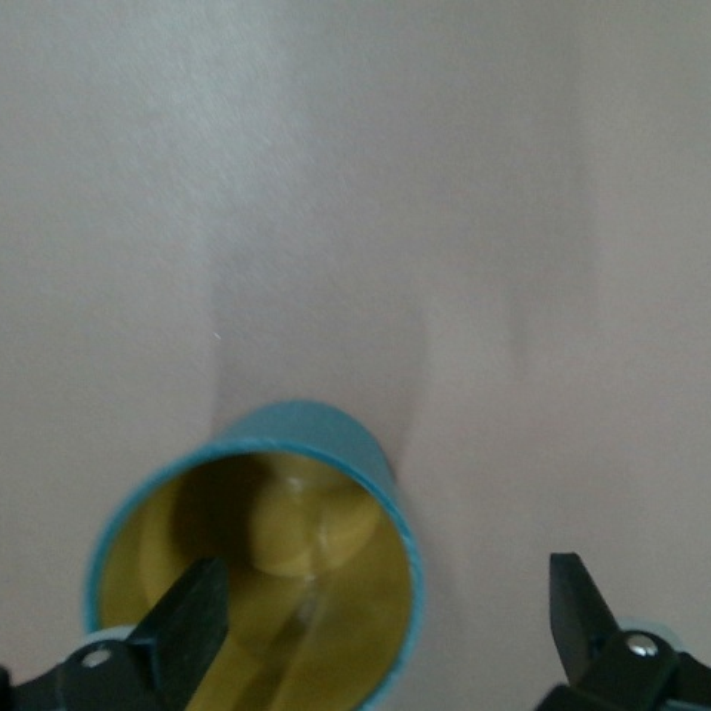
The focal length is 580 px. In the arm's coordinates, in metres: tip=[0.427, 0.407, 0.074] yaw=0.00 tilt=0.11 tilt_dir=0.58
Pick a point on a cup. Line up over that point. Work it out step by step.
Cup: at (267, 572)
Where the gripper would land: (382, 496)
Error right in the picture ≈ -0.047 m
Error up in the picture ≈ -0.029 m
Picture right, in the arm's axes = (cos(yaw), sin(yaw)) = (cos(0.00), sin(0.00)) = (1.000, 0.000)
Picture up, in the arm's axes = (-sin(yaw), cos(yaw)) = (0.000, 1.000)
Move = error right * picture right + error up * picture up = -0.047 * (1.000, 0.000) + (-0.029) * (0.000, 1.000) = (-0.047, -0.029) m
New position = tip + move = (0.427, 0.407) + (-0.047, -0.029) = (0.380, 0.378) m
Length of the move = sqrt((-0.047)^2 + (-0.029)^2) = 0.055 m
Lined up to begin with (within 0.02 m)? 0.055 >= 0.02, so no
